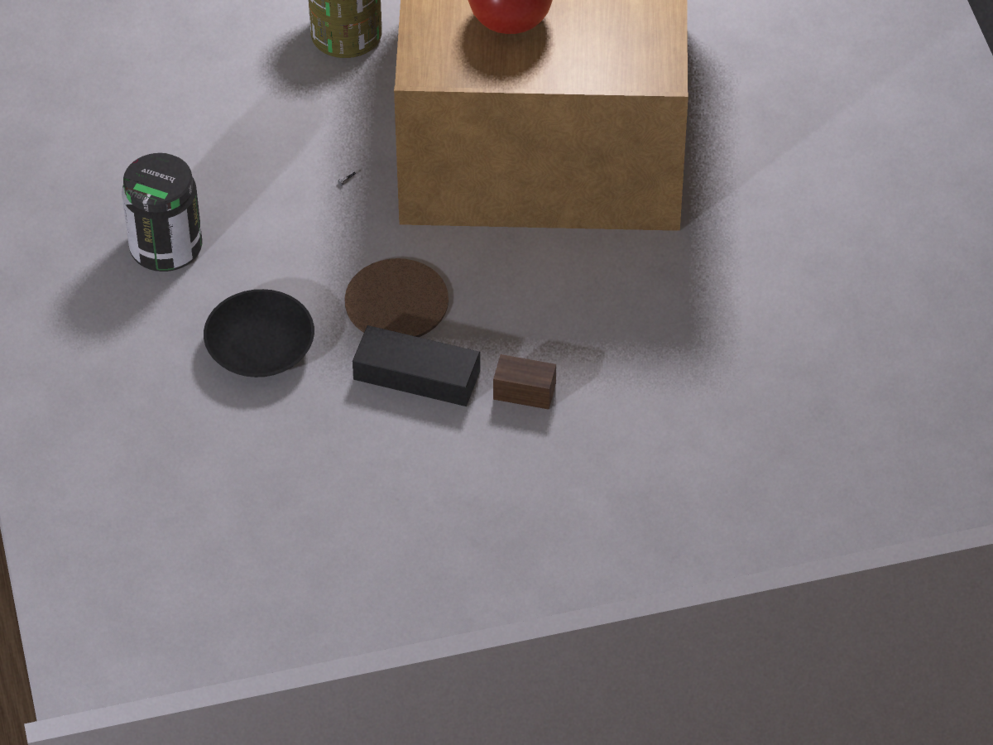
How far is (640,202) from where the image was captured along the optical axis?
3389 millimetres

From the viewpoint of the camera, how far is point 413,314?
3.351m

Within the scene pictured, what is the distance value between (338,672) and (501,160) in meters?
0.628

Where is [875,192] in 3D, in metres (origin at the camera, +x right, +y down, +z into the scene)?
(0.385, -0.183, 3.452)

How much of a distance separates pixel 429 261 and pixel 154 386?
12.11 inches

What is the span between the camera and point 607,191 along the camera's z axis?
3377mm

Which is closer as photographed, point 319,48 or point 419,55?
point 419,55

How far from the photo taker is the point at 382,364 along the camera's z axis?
3.279 m

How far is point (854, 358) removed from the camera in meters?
3.321

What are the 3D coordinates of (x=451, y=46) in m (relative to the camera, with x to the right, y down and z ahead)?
(-0.044, -0.317, 3.305)

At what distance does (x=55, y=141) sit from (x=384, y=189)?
34.6 centimetres

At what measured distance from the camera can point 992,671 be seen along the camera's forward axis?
3.213 m

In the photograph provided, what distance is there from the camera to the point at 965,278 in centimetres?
338.2

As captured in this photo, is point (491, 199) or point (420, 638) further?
point (491, 199)

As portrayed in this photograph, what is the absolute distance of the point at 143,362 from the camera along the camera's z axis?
3.320 meters

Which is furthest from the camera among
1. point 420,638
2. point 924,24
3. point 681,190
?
point 924,24

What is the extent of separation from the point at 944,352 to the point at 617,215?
1.164ft
